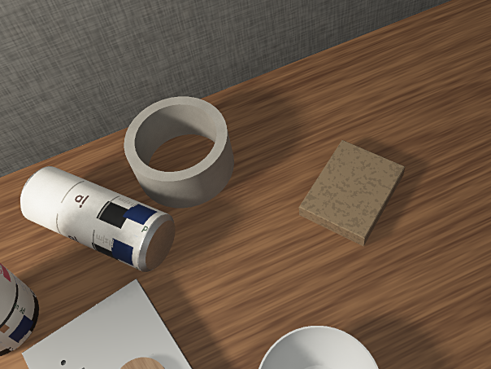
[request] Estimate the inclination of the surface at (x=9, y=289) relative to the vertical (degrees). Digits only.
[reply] 0
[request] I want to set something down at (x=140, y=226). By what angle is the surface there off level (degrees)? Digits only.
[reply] 2
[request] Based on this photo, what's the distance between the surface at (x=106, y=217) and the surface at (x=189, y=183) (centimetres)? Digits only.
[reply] 8
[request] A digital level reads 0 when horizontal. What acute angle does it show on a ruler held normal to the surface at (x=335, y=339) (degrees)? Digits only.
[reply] 30
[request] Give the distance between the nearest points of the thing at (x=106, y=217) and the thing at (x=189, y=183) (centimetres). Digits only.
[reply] 2
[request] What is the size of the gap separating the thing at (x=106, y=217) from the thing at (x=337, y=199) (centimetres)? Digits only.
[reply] 11
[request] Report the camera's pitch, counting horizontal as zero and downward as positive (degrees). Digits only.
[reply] 58
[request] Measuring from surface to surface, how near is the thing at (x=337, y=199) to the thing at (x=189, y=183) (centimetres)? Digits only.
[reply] 8
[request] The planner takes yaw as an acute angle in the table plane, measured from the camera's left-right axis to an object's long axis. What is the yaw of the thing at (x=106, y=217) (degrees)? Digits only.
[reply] 27
